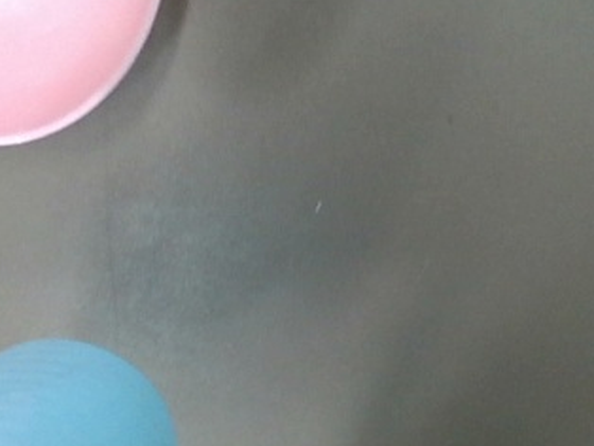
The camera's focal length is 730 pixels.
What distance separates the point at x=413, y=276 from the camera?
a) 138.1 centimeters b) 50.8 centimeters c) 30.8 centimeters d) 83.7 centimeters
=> c
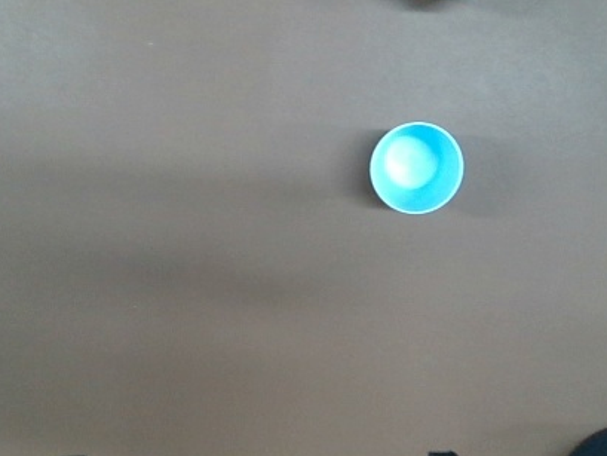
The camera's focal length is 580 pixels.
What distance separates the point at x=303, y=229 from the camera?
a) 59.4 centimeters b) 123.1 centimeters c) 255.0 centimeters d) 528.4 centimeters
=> a
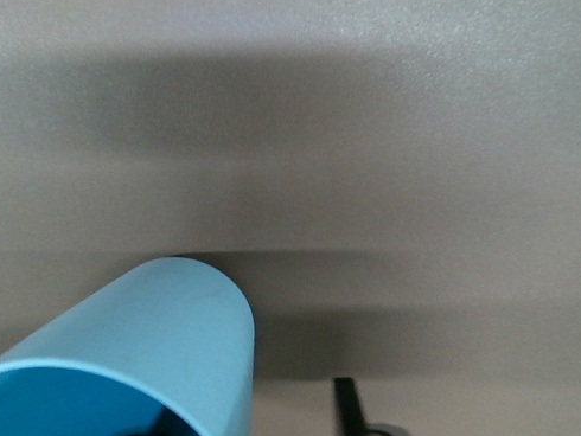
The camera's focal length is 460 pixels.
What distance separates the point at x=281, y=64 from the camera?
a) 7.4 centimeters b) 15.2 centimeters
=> b
